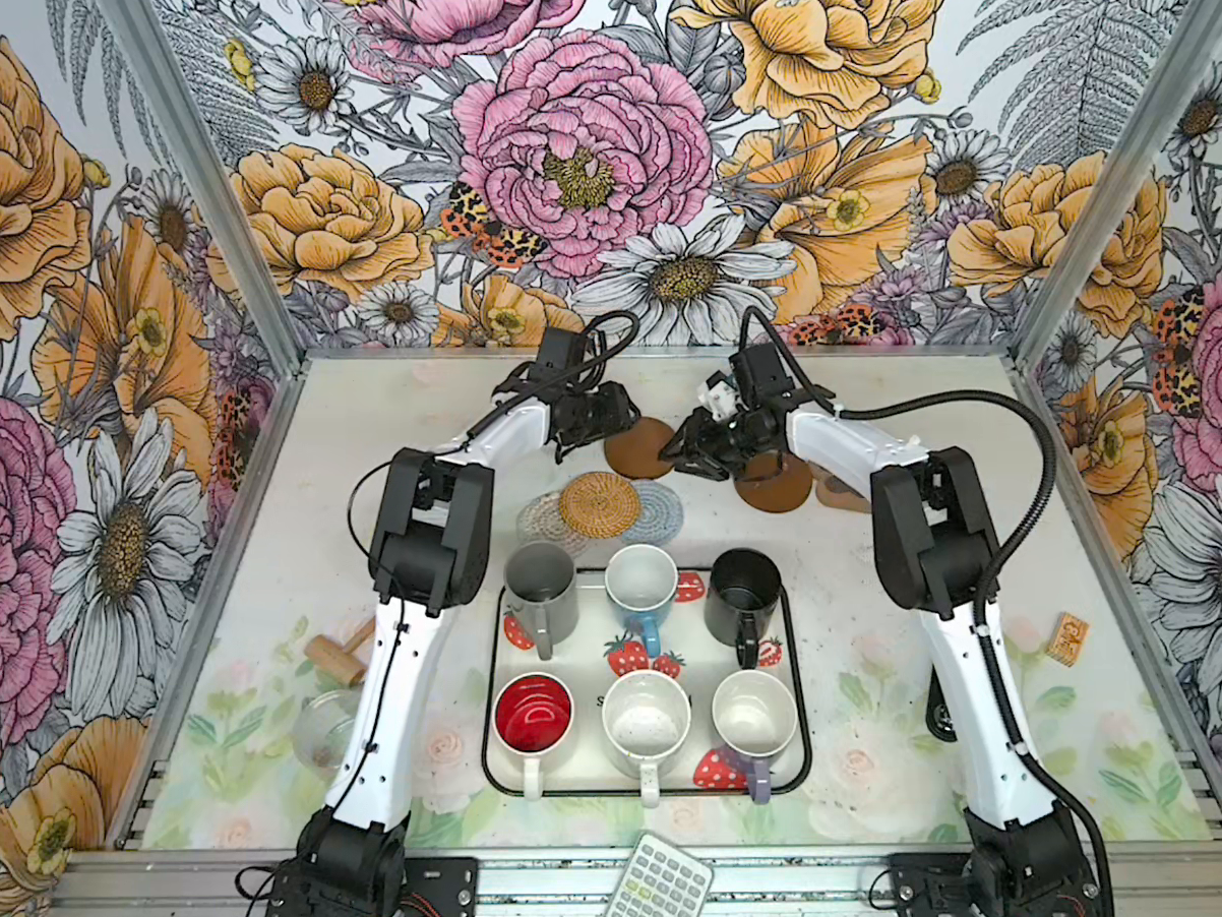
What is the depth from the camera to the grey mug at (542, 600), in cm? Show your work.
Edges: (542, 540), (542, 659)
Actual size ≈ 13.0 cm
Apparent size = 659 − 540 = 119 px
Focal length ≈ 770 px
Distance from the camera = focal length × actual size ÷ apparent size = 770 × 13.0 ÷ 119 = 84.1 cm
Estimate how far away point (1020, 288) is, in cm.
120.7
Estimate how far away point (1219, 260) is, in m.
0.887
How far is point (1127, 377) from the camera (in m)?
1.045
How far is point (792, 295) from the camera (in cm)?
121.1
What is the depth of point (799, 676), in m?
0.888
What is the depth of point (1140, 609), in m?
1.006
